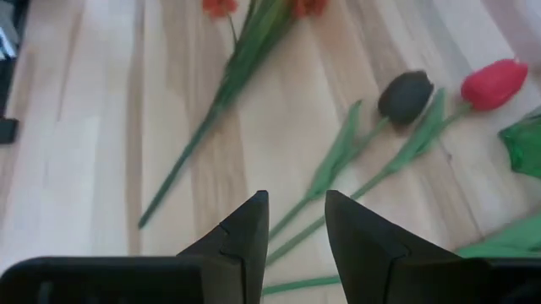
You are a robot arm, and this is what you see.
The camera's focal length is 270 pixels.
- sideways offset the red tulip near (495, 83) vs gripper
Reply in plain English.
- The sideways correction needed to align the end effector with the red tulip near (495, 83) is 16.6 cm right.
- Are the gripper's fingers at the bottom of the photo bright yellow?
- No, the gripper's fingers are black.
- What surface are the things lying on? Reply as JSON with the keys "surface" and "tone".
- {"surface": "wood-look tabletop with a striped grain", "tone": "light"}
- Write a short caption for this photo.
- A robot gripper hovers over artificial-looking flowers laid out on a table.
